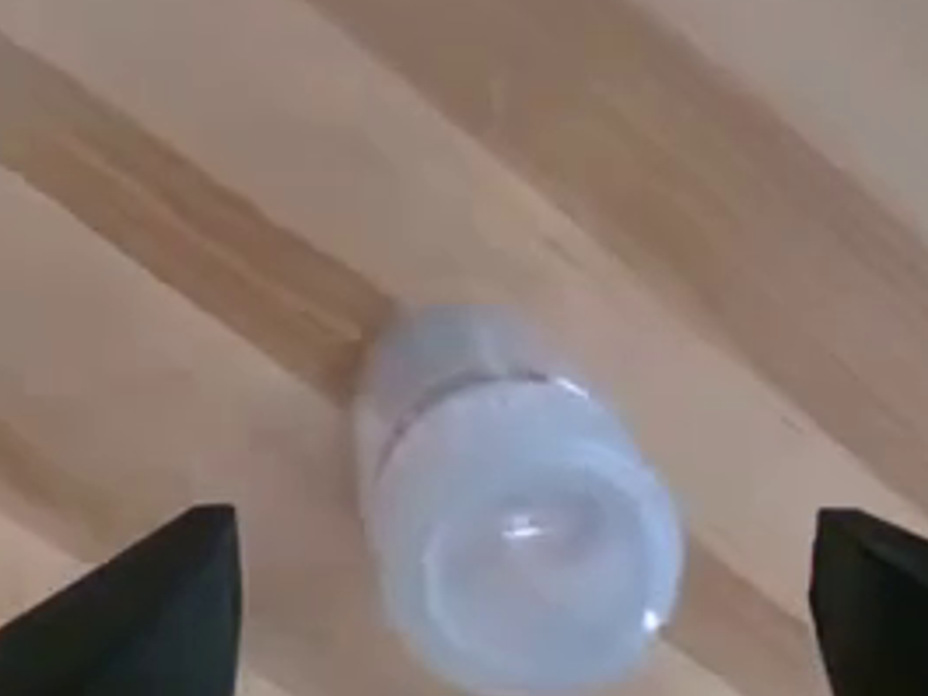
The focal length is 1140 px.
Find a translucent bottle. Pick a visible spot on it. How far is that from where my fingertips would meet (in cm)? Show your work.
Where the fingertips would meet: pixel (545, 549), depth ≈ 10.9 cm
Translucent bottle: pixel (523, 522), depth ≈ 11.9 cm
Forward = object depth − fingertip depth = 11.9 − 10.9 = 1.0 cm
Right of the fingertips ≈ -0.1 cm
Down from the fingertips ≈ -0.1 cm
Total distance = √(forward² + right² + down²) = √(1.0² + (-0.1)² + (-0.1)²) = 1.0 cm
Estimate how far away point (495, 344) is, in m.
0.173
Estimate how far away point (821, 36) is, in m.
0.167
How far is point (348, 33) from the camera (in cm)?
15.9
